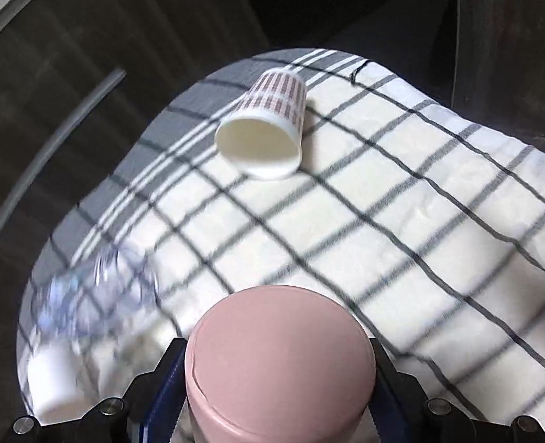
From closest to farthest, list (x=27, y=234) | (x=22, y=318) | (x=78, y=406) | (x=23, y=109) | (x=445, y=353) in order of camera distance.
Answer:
(x=445, y=353), (x=78, y=406), (x=22, y=318), (x=23, y=109), (x=27, y=234)

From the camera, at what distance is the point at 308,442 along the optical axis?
0.222 feet

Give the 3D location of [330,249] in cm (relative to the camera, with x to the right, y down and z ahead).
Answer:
(4.5, 2.2, 24.9)

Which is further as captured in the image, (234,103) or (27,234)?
(27,234)

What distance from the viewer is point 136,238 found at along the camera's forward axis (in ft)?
1.061

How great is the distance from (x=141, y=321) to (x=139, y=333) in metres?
0.011

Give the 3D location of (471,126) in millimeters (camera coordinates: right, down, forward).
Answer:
(189, -97, 258)

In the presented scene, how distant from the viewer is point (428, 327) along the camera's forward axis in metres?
0.196

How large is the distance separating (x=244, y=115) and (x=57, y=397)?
0.925 ft

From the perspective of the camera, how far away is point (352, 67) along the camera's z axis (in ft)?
1.116

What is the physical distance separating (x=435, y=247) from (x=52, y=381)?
0.338 metres

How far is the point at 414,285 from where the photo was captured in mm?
214

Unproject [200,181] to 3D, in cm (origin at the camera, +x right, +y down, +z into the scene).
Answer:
(-7.4, -4.3, 32.7)

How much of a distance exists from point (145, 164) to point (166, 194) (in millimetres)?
71

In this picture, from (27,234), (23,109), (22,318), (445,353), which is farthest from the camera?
(27,234)

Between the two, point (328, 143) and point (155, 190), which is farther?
point (155, 190)

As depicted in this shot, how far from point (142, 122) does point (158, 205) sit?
0.641 metres

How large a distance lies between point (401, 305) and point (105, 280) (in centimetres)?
23.4

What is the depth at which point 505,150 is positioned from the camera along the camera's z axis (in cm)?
23.5

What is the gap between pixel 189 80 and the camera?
0.880 meters

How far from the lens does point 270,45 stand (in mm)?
957

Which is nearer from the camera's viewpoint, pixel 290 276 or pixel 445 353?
pixel 445 353

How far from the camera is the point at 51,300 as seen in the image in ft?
0.767
